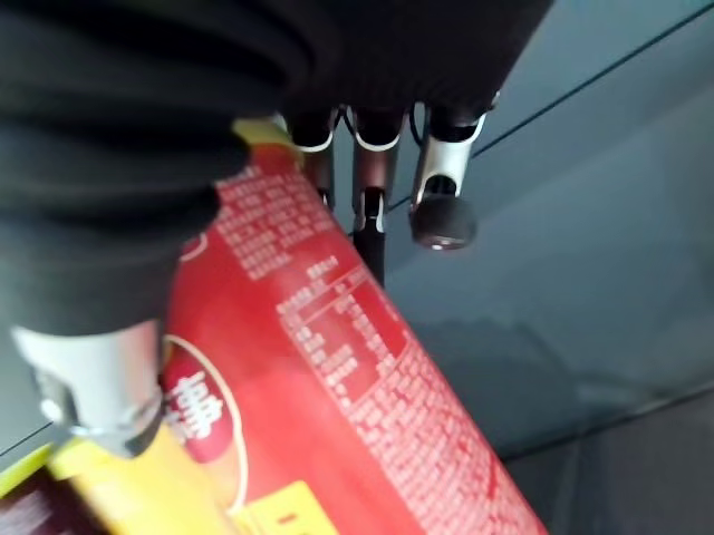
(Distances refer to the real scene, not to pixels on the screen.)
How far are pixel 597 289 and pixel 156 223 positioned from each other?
0.341 m

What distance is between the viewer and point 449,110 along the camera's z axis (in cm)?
10.1

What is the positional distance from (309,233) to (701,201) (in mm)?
308

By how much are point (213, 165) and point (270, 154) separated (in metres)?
0.045

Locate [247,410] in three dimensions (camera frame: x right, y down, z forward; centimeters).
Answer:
(-2.1, 2.9, 8.1)

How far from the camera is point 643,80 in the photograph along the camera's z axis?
23.1 centimetres

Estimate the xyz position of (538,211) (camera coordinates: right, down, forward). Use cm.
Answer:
(15.8, -5.9, 28.2)

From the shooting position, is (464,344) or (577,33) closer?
(577,33)

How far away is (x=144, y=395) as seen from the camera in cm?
7.4

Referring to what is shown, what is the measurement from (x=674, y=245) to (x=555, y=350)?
124 mm

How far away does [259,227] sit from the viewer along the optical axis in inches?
3.37

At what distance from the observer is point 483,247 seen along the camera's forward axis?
313 millimetres

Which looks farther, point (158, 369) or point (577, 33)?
point (577, 33)

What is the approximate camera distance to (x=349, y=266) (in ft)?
0.315

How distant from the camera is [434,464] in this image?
0.293 ft

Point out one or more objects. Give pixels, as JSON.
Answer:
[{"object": "red can", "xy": [357, 379]}]

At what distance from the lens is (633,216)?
0.859 feet

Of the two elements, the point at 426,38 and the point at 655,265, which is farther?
the point at 655,265
